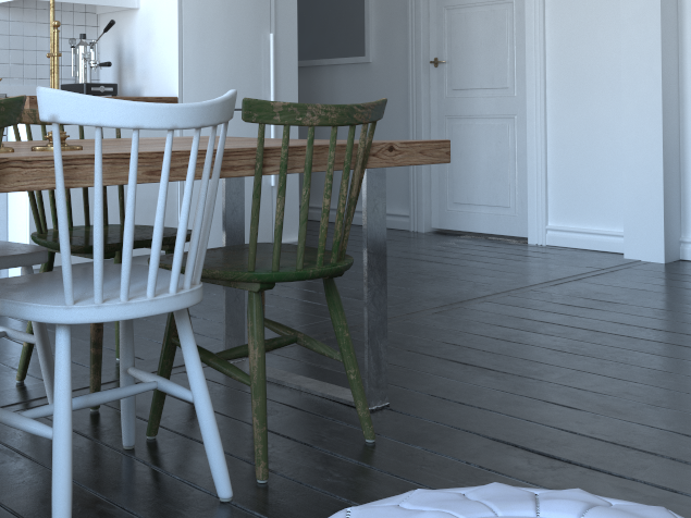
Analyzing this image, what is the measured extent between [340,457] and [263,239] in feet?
8.96

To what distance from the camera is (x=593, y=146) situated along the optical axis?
5.53 metres

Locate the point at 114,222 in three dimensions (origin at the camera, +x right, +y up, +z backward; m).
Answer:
(-1.04, 0.16, -4.32)

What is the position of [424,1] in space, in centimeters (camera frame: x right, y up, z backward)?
(53, 170, -623)

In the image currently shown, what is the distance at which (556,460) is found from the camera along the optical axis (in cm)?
232

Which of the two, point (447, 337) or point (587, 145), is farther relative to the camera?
point (587, 145)

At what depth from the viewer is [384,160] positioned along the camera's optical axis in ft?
7.81

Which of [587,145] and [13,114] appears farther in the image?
[587,145]

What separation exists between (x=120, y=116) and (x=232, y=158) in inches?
15.0

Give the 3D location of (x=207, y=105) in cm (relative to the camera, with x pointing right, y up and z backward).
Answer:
(-26, 29, -181)

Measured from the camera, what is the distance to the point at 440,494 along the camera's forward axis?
1.15 m

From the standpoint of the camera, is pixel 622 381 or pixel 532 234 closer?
pixel 622 381

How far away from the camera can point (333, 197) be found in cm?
701

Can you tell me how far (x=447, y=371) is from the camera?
3050 mm

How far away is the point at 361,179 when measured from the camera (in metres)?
2.32

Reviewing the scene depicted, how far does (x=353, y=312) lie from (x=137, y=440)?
1.60 meters

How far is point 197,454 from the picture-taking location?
232 centimetres

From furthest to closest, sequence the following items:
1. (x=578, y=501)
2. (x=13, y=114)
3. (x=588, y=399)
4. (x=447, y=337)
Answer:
(x=447, y=337) → (x=588, y=399) → (x=13, y=114) → (x=578, y=501)

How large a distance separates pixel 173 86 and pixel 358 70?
243cm

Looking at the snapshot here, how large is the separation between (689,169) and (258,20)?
2.41m

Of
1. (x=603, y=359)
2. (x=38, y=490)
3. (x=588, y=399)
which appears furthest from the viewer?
(x=603, y=359)

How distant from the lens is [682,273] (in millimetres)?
4825

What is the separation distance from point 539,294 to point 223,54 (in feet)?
6.13
